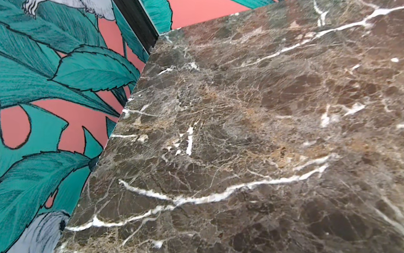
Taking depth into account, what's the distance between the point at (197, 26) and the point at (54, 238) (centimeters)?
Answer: ~37.1 centimetres.
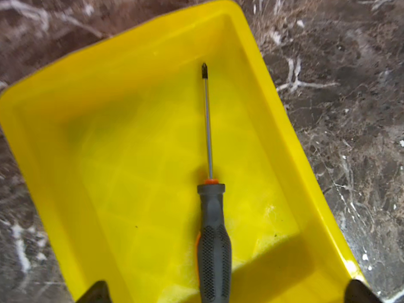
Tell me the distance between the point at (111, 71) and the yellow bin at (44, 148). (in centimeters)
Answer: ~7.1 centimetres.
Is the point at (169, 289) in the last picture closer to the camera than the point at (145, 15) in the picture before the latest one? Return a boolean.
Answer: True
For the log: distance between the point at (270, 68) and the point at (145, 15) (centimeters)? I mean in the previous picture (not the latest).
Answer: ~30.8 centimetres.
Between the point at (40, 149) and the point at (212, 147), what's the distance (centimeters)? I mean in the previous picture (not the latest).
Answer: ~22.6 centimetres.
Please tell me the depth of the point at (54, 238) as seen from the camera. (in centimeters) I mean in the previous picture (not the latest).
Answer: ~34.0 centimetres.
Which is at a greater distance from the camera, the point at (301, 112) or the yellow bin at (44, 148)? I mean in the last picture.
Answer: The point at (301, 112).
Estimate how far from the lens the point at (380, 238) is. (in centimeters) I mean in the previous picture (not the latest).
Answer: ~14.9 centimetres.
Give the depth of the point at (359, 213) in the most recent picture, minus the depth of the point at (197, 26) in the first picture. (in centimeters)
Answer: -17.2 centimetres.
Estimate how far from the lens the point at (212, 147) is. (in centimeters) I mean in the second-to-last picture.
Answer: ~26.6 centimetres.
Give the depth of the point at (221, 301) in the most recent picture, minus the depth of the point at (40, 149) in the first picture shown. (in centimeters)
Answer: -10.2 centimetres.
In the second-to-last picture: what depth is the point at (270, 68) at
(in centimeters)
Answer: ~30.2 centimetres.
